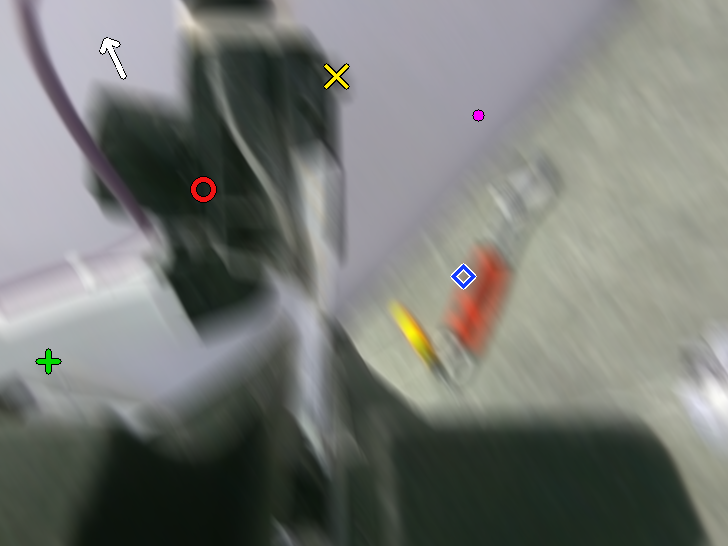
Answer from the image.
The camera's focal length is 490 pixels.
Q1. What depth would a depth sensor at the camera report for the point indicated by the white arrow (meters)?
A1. about 0.50m

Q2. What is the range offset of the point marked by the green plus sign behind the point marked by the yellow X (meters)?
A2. about 0.08m

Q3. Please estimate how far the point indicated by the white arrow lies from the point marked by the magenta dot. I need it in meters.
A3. about 0.44m

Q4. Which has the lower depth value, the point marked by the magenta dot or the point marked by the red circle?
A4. the point marked by the red circle

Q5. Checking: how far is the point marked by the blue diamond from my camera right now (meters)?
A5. about 0.58m

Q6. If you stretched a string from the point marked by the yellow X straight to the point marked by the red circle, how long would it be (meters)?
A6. about 0.09m

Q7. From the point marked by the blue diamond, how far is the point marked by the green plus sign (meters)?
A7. about 0.42m

